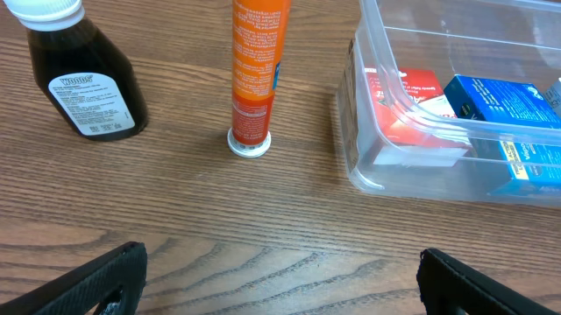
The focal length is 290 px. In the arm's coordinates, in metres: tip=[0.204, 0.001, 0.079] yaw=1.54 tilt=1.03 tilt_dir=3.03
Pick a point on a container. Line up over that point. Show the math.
Container: at (484, 38)
Where the gripper would land: (257, 294)
Gap right in the picture ~ 0.177 m
Gap up in the picture ~ 0.196 m
Picture right, in the arm's axes = (cos(yaw), sin(yaw)) = (cos(1.54), sin(1.54)) = (0.031, 1.000)
Picture up, in the arm's axes = (-sin(yaw), cos(yaw)) = (-1.000, 0.031)
Move = gap right * picture right + gap up * picture up = 0.177 * (0.031, 1.000) + 0.196 * (-1.000, 0.031) = (-0.191, 0.183) m
New position = tip + move = (0.204, 0.001) + (-0.191, 0.183) = (0.013, 0.184) m
Length of the move = sqrt((-0.191)**2 + 0.183**2) = 0.265 m
Lined up before the move (within 0.02 m)? 0.265 >= 0.02, so no
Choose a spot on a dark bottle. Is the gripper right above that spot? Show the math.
Dark bottle: at (82, 69)
Where the gripper would land: (257, 294)
Gap right in the picture ~ -0.108 m
Gap up in the picture ~ 0.102 m
Picture right, in the arm's axes = (cos(yaw), sin(yaw)) = (cos(1.54), sin(1.54)) = (0.031, 1.000)
Picture up, in the arm's axes = (-sin(yaw), cos(yaw)) = (-1.000, 0.031)
Move = gap right * picture right + gap up * picture up = -0.108 * (0.031, 1.000) + 0.102 * (-1.000, 0.031) = (-0.105, -0.105) m
New position = tip + move = (0.204, 0.001) + (-0.105, -0.105) = (0.099, -0.104) m
Length of the move = sqrt((-0.105)**2 + (-0.105)**2) = 0.148 m
Lined up (within 0.02 m)? 0.148 >= 0.02, so no
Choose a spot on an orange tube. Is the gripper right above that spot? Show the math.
Orange tube: at (259, 23)
Where the gripper would land: (257, 294)
Gap right in the picture ~ -0.014 m
Gap up in the picture ~ 0.096 m
Picture right, in the arm's axes = (cos(yaw), sin(yaw)) = (cos(1.54), sin(1.54)) = (0.031, 1.000)
Picture up, in the arm's axes = (-sin(yaw), cos(yaw)) = (-1.000, 0.031)
Move = gap right * picture right + gap up * picture up = -0.014 * (0.031, 1.000) + 0.096 * (-1.000, 0.031) = (-0.096, -0.011) m
New position = tip + move = (0.204, 0.001) + (-0.096, -0.011) = (0.108, -0.010) m
Length of the move = sqrt((-0.096)**2 + (-0.011)**2) = 0.097 m
Lined up (within 0.02 m)? 0.097 >= 0.02, so no
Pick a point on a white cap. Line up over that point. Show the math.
White cap: at (44, 14)
Where the gripper would land: (257, 294)
Gap right in the picture ~ -0.112 m
Gap up in the picture ~ 0.102 m
Picture right, in the arm's axes = (cos(yaw), sin(yaw)) = (cos(1.54), sin(1.54)) = (0.031, 1.000)
Picture up, in the arm's axes = (-sin(yaw), cos(yaw)) = (-1.000, 0.031)
Move = gap right * picture right + gap up * picture up = -0.112 * (0.031, 1.000) + 0.102 * (-1.000, 0.031) = (-0.105, -0.109) m
New position = tip + move = (0.204, 0.001) + (-0.105, -0.109) = (0.099, -0.108) m
Length of the move = sqrt((-0.105)**2 + (-0.109)**2) = 0.151 m
Lined up before the move (within 0.02 m)? 0.151 >= 0.02, so no
